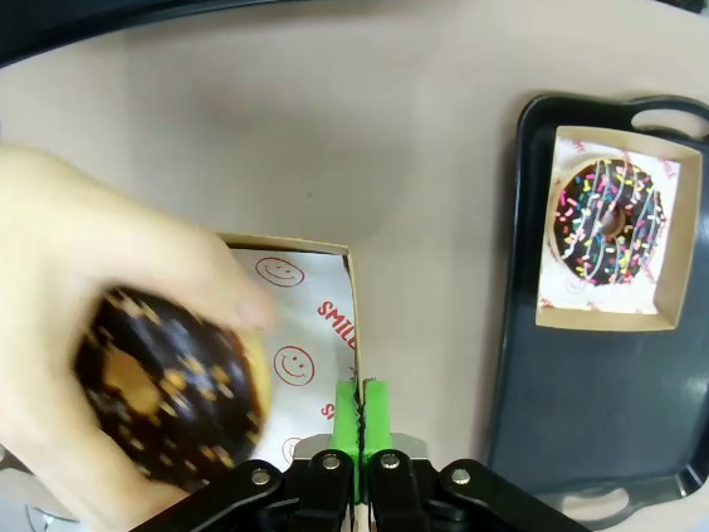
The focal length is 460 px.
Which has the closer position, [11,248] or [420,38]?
[11,248]

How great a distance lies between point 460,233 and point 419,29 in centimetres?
15.7

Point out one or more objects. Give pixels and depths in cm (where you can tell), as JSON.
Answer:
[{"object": "dark chocolate donut", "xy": [171, 389]}, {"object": "paper-lined box", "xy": [307, 276], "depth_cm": 15.2}]

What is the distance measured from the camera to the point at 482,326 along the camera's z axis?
0.361 meters

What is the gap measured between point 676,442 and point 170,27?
62.6cm

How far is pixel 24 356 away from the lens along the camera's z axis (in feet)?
0.336

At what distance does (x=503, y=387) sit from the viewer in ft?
1.203

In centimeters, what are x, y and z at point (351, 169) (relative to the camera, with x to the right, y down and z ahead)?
(-0.2, -7.2, 33.4)

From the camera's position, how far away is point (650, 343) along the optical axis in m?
0.350

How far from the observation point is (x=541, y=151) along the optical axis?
302 millimetres

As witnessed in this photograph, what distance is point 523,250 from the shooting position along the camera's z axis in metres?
0.329

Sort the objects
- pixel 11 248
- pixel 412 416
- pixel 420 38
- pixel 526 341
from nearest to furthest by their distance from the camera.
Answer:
1. pixel 11 248
2. pixel 420 38
3. pixel 526 341
4. pixel 412 416

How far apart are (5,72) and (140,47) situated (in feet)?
0.540

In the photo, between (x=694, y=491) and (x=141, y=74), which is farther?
(x=694, y=491)

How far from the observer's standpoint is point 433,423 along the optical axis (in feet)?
1.272

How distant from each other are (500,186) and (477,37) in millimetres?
115

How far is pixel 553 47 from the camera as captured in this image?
0.299 meters

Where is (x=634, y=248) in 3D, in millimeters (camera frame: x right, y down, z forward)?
(202, -15, 287)
